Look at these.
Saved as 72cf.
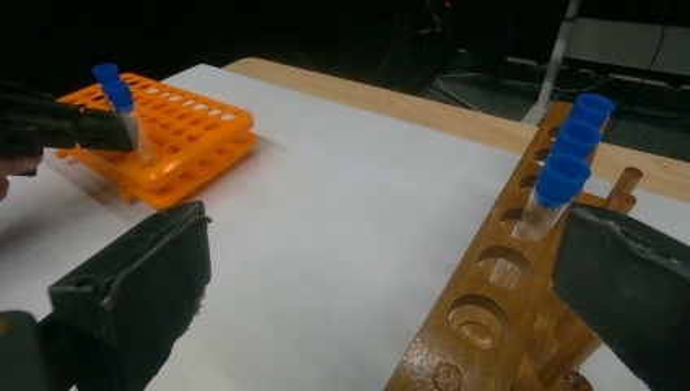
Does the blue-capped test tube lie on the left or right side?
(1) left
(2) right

(1) left

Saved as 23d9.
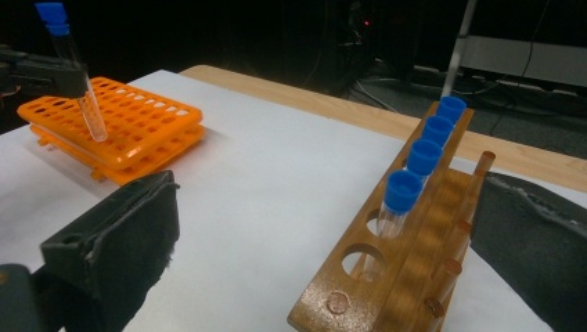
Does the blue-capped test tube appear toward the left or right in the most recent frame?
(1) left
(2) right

(1) left

